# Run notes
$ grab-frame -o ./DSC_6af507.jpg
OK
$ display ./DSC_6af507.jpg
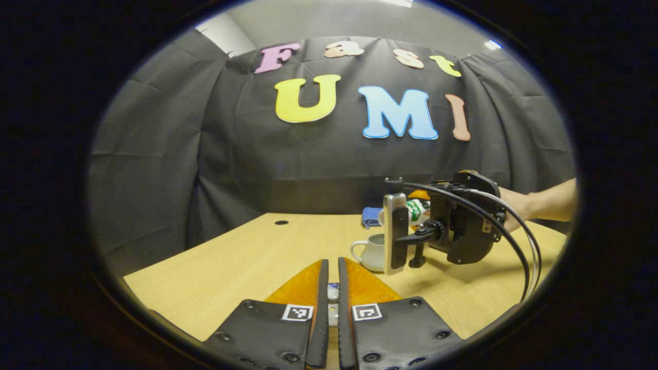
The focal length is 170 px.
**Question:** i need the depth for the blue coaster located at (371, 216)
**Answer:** In this image, the depth of the blue coaster located at (371, 216) is roughly 61.4 cm.

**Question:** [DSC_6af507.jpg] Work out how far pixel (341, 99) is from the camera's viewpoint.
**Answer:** Pixel (341, 99) lies at roughly 67.8 cm from the camera.

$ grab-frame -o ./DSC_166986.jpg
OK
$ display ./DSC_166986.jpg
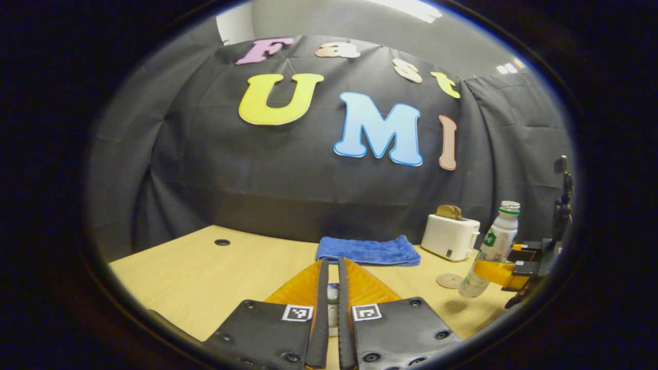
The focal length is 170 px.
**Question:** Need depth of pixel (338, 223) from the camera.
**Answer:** From the lens, pixel (338, 223) is about 60.8 cm away.

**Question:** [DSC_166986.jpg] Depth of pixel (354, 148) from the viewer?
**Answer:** Pixel (354, 148) sits 59.0 cm from the camera.

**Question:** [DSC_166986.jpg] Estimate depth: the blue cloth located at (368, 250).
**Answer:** The camera sees the blue cloth located at (368, 250) at a depth of 51.3 cm.

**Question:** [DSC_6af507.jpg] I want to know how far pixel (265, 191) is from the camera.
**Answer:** From the lens, pixel (265, 191) is about 76.4 cm away.

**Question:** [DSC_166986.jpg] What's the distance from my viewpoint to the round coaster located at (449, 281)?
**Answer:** Relative to the camera, the round coaster located at (449, 281) sits at a depth of 29.6 cm.

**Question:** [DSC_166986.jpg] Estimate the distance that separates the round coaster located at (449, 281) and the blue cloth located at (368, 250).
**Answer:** Taking depth into account, the round coaster located at (449, 281) and the blue cloth located at (368, 250) are 30.7 cm apart.

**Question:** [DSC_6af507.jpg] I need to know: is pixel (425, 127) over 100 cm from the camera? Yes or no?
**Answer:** no

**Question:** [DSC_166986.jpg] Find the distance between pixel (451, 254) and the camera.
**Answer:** Measured from the camera, pixel (451, 254) is 42.1 cm away.

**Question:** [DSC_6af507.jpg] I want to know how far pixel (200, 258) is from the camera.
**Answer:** Looking through the camera, pixel (200, 258) is about 29.5 cm away.

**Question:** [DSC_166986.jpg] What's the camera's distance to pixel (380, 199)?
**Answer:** From where the picture was taken, pixel (380, 199) is about 60.9 cm away.

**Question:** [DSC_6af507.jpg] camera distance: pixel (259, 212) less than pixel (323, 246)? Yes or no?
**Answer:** no

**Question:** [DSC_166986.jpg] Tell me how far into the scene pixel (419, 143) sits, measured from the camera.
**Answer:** The camera is separated from pixel (419, 143) by 62.0 cm.

